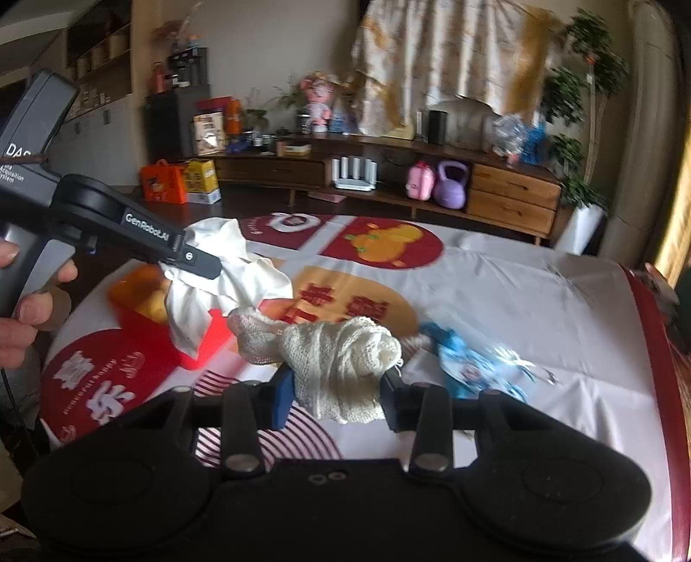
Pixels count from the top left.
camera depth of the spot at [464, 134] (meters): 1.7
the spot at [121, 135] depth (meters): 2.2
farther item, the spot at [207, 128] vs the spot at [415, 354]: spot at [207, 128]
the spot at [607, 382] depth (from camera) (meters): 0.3
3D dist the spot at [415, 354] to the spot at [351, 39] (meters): 2.0
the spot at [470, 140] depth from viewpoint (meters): 1.7
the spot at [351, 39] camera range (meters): 1.5
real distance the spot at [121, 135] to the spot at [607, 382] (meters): 3.4
